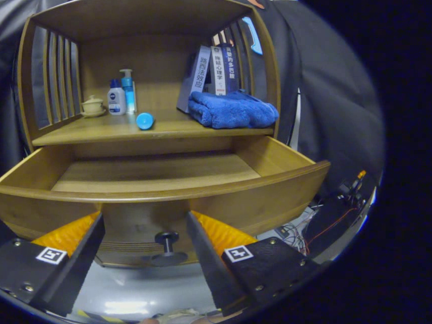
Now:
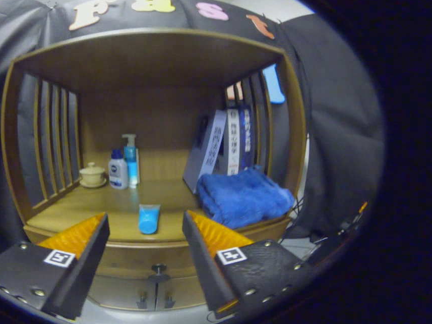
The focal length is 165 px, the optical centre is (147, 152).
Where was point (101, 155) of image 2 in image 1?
[100, 90]
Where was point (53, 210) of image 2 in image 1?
[57, 131]
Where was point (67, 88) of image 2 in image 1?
[69, 38]
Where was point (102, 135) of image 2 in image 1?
[101, 74]
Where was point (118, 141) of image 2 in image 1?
[116, 75]
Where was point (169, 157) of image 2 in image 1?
[163, 91]
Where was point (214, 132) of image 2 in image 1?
[200, 61]
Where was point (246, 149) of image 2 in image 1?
[231, 76]
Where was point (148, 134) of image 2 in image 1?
[144, 71]
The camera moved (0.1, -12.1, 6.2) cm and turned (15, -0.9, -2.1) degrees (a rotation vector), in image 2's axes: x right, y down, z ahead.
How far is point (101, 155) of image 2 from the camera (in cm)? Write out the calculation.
In image 1: (100, 90)
Lens distortion: too large to triangulate
Estimated depth ≈ 56.4 cm
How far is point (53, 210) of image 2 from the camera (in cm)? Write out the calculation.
In image 1: (57, 131)
Lens distortion: too large to triangulate
Estimated depth ≈ 31.9 cm
